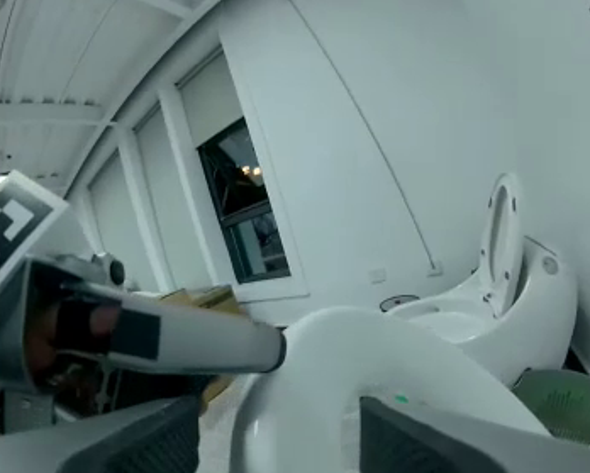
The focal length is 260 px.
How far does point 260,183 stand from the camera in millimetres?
2155

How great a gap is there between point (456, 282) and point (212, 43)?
260.9 cm

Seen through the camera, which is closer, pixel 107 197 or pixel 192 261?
pixel 192 261

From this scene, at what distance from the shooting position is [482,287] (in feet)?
2.751

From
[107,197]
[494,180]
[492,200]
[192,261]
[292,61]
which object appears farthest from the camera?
[107,197]

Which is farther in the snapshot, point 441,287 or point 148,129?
point 148,129

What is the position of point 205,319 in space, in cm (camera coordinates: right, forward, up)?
(-3.8, 10.1, -3.5)

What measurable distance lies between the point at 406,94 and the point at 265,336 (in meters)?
1.607

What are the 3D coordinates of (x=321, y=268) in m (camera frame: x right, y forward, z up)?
(0.182, 1.741, -0.218)

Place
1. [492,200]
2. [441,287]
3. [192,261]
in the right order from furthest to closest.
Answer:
[192,261] > [441,287] > [492,200]

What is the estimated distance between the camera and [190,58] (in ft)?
6.735

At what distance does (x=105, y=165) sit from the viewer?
10.410 feet

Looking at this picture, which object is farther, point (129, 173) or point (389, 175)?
point (129, 173)

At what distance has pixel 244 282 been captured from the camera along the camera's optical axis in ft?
7.915

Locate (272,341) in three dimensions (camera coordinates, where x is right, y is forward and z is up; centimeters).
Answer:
(-1.0, 11.0, -4.8)

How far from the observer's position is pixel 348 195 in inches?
62.10

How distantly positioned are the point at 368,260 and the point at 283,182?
770 mm

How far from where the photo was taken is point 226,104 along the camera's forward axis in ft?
6.902

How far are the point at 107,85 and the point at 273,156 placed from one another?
220.0cm

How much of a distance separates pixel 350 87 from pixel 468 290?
1.280 meters

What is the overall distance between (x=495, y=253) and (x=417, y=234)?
0.633m

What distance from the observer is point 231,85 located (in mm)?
2044

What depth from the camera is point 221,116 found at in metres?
2.153
